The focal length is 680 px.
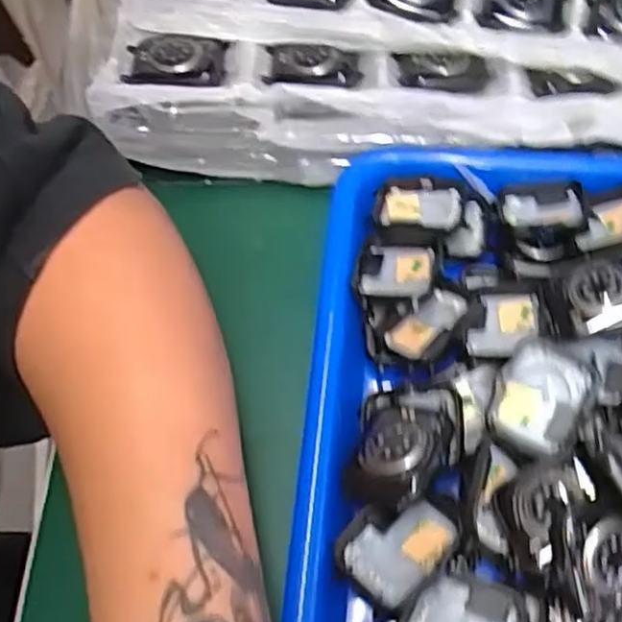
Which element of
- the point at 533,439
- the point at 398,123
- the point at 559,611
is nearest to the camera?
the point at 559,611

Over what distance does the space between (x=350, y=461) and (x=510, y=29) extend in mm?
223

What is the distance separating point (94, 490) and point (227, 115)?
0.195 m

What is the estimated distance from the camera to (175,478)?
0.201 m

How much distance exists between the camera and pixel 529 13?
32.9cm

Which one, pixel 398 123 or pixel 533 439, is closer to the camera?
pixel 533 439

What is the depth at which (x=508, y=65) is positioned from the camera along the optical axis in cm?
32.3

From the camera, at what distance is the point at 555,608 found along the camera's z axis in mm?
241

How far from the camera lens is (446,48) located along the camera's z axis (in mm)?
331

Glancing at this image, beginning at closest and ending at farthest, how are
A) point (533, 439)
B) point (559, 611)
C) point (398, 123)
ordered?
point (559, 611), point (533, 439), point (398, 123)

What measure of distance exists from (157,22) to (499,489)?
280 mm

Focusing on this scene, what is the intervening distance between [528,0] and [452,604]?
0.952 feet

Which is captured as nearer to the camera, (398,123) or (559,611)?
(559,611)

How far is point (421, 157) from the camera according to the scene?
328mm

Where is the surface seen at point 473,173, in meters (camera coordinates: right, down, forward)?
(0.081, -0.067, 0.325)

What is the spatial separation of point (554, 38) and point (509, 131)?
2.17 inches

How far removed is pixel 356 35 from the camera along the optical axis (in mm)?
338

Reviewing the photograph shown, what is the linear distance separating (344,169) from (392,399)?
4.67 inches

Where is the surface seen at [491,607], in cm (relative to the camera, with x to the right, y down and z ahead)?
(6.8, 11.0, 24.4)

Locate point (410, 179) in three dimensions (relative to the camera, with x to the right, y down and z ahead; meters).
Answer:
(0.051, -0.064, 0.331)

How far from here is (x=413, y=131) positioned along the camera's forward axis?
12.73 inches

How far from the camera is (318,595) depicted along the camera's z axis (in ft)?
0.835
